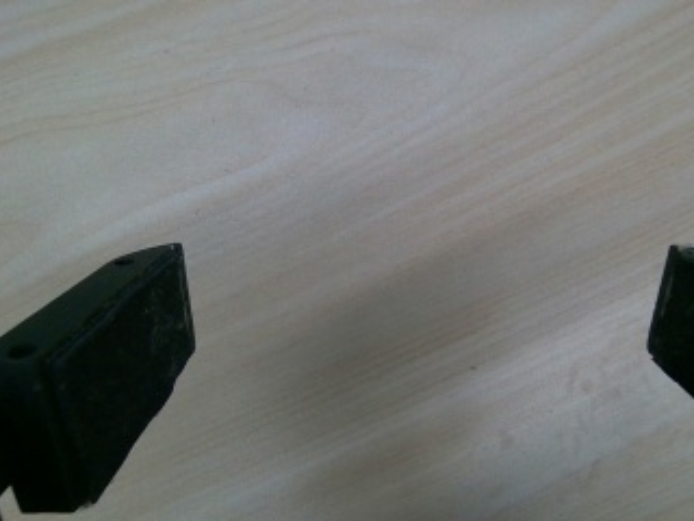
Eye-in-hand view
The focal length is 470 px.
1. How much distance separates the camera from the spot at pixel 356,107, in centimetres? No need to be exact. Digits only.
15
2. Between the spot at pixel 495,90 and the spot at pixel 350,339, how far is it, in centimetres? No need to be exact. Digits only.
9
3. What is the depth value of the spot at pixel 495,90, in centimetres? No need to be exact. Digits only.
14
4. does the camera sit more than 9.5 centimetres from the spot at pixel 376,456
Yes
